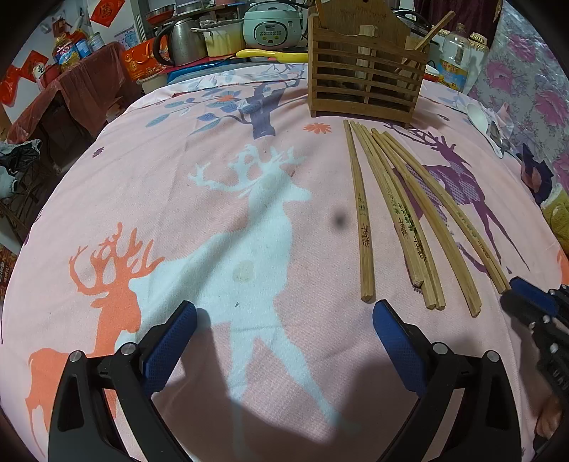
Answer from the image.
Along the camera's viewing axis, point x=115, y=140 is 241 millimetres out.
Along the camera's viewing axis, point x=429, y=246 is 134 millimetres out.
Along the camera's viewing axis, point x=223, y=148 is 192 millimetres out.
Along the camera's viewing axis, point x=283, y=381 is 92 millimetres out.
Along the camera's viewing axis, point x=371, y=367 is 94 millimetres out.
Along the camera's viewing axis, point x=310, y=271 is 124 millimetres out.
